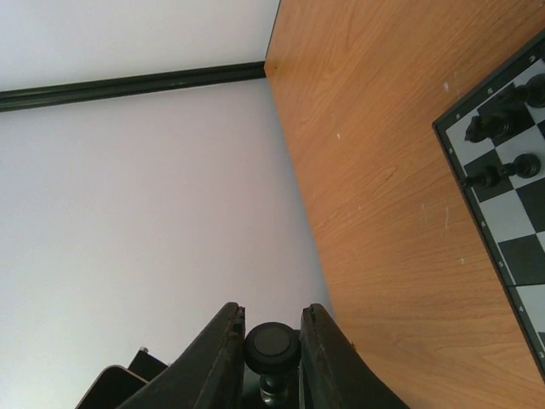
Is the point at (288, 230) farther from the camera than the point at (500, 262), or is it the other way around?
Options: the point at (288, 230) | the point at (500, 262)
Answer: the point at (288, 230)
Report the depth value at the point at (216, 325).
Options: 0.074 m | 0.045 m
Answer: 0.074 m
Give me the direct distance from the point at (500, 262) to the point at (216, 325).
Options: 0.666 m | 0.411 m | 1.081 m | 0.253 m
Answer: 0.253 m
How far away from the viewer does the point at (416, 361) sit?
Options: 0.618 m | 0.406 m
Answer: 0.406 m
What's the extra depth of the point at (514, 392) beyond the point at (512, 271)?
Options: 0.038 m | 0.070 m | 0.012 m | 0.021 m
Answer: 0.038 m
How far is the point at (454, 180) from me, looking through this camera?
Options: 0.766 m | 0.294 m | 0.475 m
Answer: 0.294 m
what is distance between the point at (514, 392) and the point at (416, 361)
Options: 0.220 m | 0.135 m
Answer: 0.135 m
